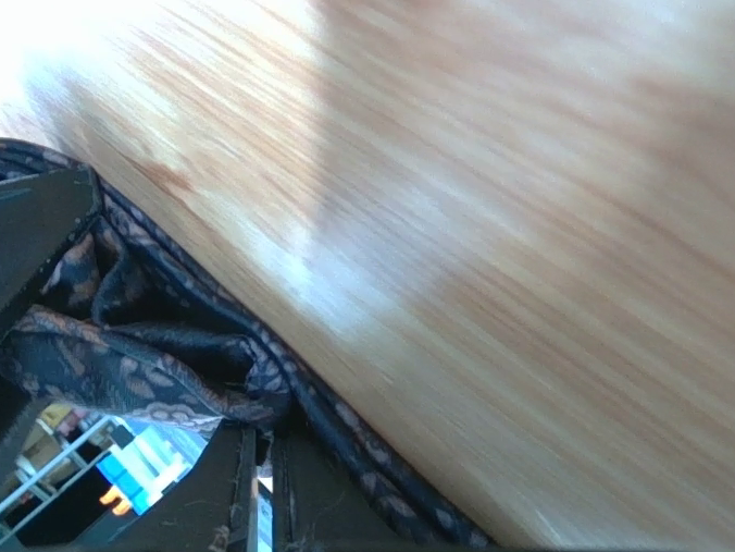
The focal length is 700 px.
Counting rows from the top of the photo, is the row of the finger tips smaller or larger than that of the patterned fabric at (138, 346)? Larger.
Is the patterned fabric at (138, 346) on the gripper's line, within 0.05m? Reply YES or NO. YES.
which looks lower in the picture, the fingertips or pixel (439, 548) Pixel (439, 548).
